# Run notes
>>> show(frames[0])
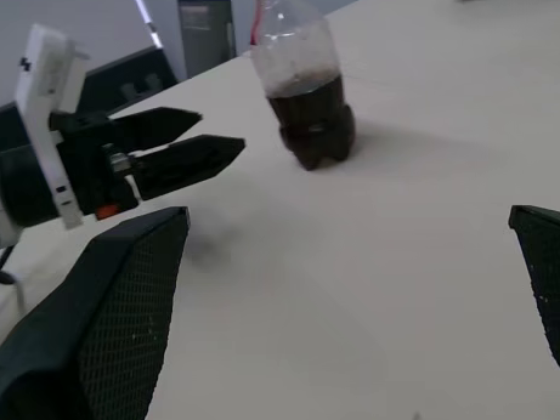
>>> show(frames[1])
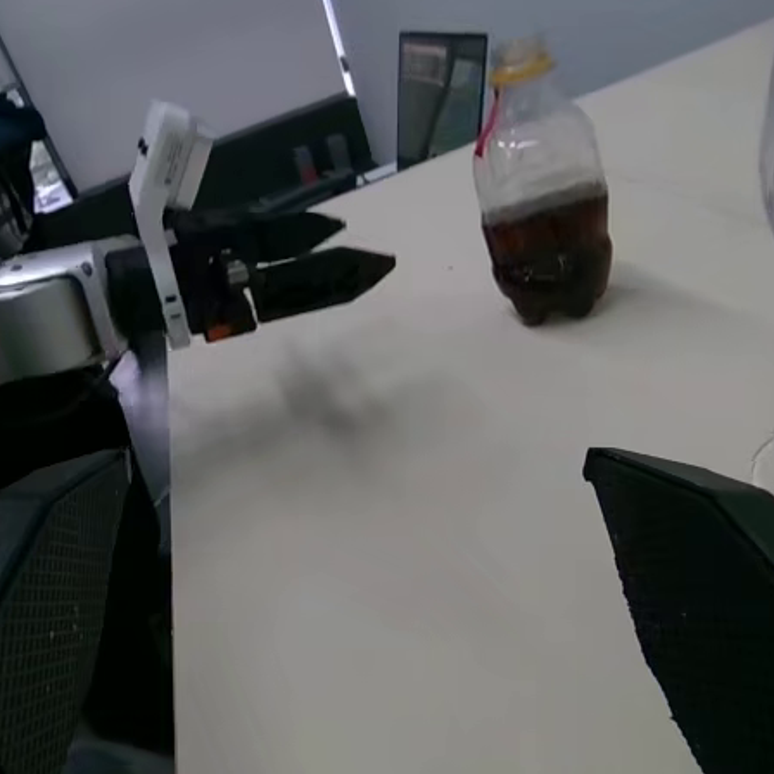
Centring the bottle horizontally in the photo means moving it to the left.
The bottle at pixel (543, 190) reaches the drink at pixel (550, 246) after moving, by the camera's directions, 0.009 meters right, 0.028 meters down and 0.013 meters forward.
